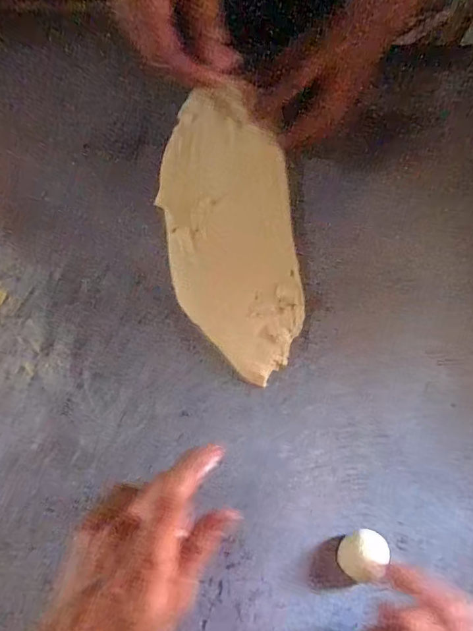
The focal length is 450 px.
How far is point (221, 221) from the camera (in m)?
0.391
